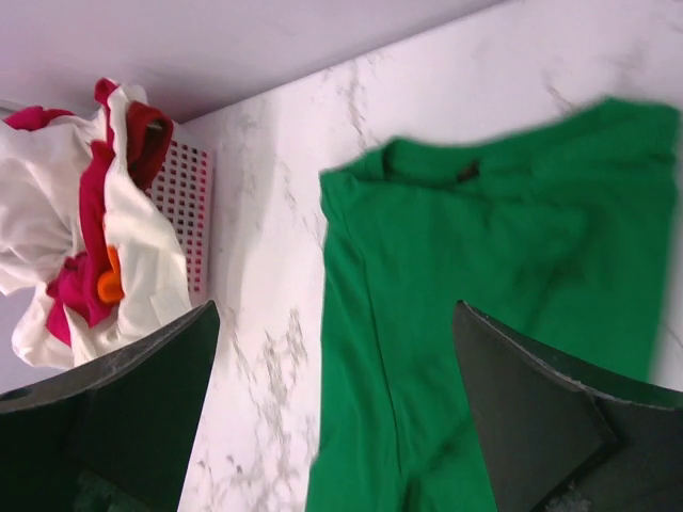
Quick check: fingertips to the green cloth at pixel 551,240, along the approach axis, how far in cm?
Depth-wise, along the approach, the green cloth at pixel 551,240 lies in front of the fingers by 7.6 cm.
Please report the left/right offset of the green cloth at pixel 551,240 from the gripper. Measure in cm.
The TCP must translate sideways to align with the green cloth at pixel 551,240, by 12.1 cm to the right.
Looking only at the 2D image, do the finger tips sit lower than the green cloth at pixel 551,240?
Yes.
